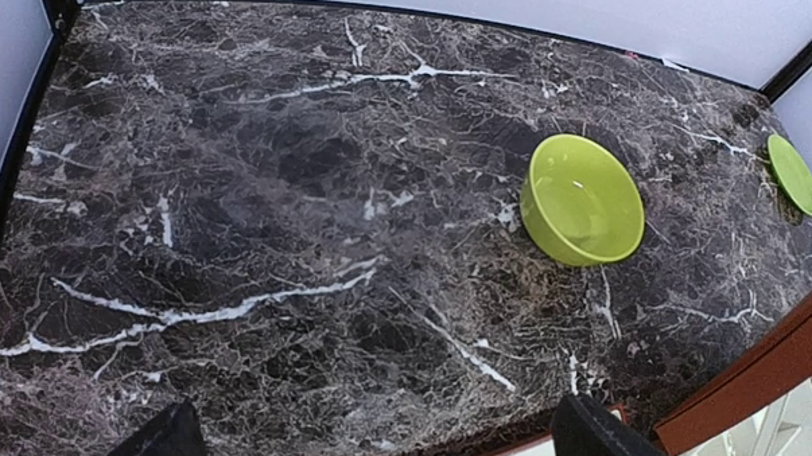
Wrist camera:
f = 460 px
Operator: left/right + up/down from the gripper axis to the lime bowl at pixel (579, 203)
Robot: 18.0 cm right and 8.1 cm down
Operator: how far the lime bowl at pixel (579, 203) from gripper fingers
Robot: 33.9 cm
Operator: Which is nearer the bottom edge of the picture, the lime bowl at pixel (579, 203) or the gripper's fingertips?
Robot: the gripper's fingertips
